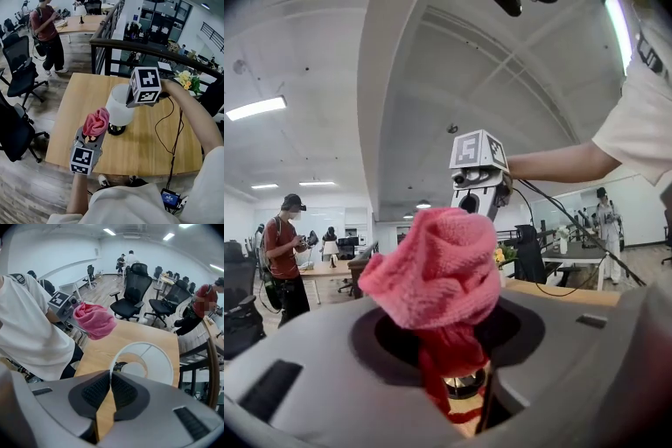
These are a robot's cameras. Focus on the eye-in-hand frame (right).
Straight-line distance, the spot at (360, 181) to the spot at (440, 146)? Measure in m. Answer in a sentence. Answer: Between the spot at (360, 181) and the spot at (440, 146), the distance is 3.23 m.
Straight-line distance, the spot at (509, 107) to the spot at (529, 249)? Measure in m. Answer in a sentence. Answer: Between the spot at (509, 107) and the spot at (529, 249), the distance is 2.78 m.
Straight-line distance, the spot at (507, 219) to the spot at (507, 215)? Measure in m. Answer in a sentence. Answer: Between the spot at (507, 219) and the spot at (507, 215), the distance is 0.18 m.
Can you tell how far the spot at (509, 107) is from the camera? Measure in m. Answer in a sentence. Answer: The spot at (509, 107) appears at a camera distance of 1.98 m.
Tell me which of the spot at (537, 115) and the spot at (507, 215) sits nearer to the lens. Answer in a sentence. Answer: Of the spot at (537, 115) and the spot at (507, 215), the camera is closer to the spot at (537, 115).
